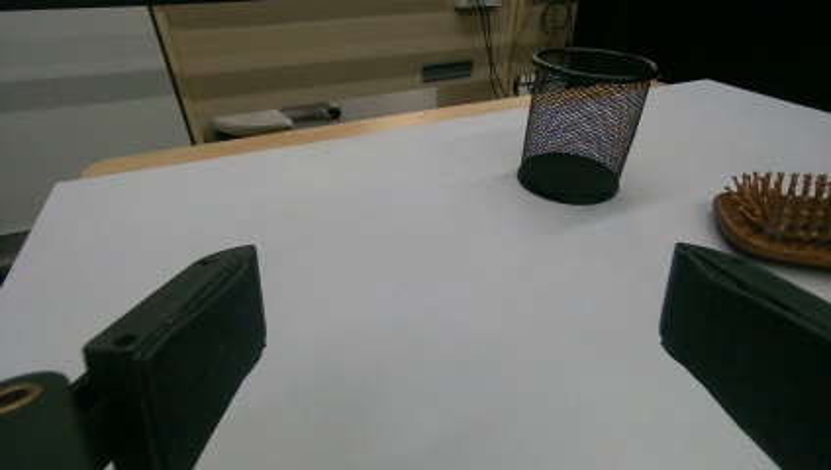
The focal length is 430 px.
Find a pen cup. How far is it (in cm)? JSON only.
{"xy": [590, 87], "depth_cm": 28.3}
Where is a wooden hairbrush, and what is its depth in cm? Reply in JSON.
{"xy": [771, 212], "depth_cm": 27.2}
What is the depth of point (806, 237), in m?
0.259
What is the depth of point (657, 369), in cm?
20.5
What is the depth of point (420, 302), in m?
0.243
